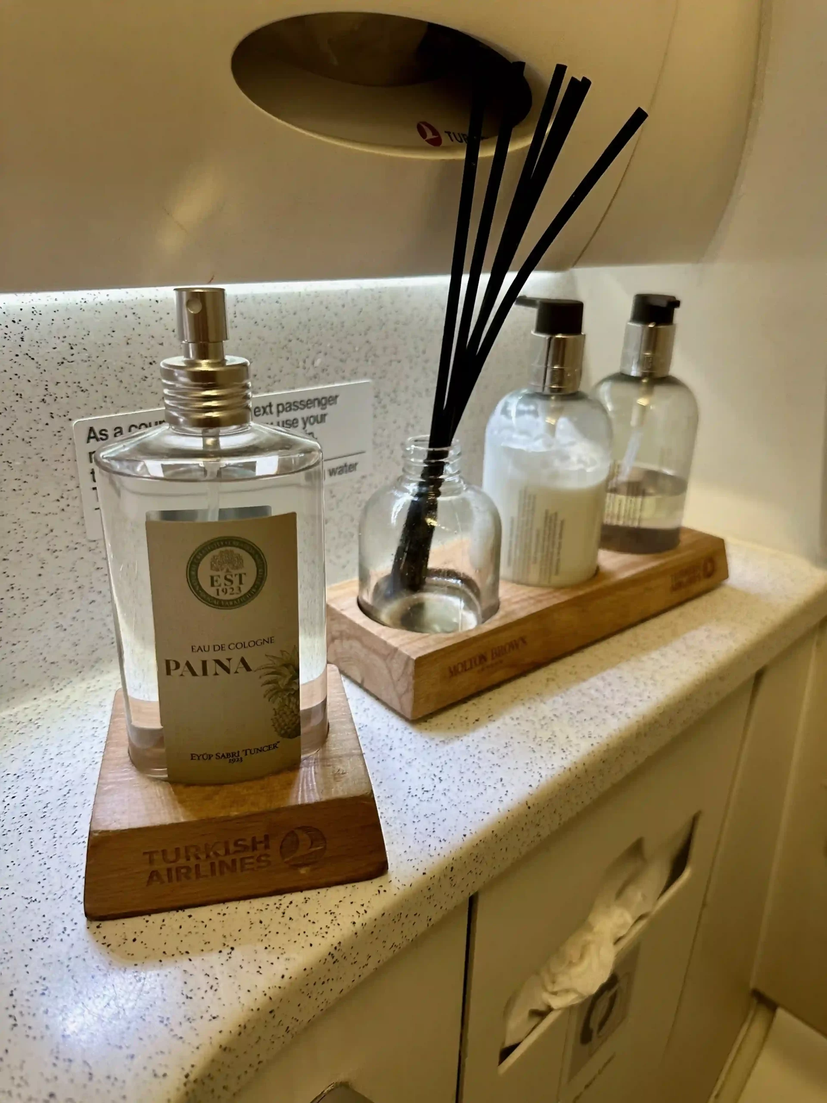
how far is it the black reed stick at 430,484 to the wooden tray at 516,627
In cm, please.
7.5 cm.

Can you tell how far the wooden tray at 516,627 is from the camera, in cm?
47.4 cm.

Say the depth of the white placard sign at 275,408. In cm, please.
49.7 cm.

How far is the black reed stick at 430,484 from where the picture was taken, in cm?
46.7 cm.

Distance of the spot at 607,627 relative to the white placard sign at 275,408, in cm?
19.2 cm.

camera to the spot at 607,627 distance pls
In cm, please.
51.8 cm.

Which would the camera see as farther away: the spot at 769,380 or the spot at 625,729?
The spot at 769,380.

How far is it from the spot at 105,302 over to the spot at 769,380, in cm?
36.0 cm.

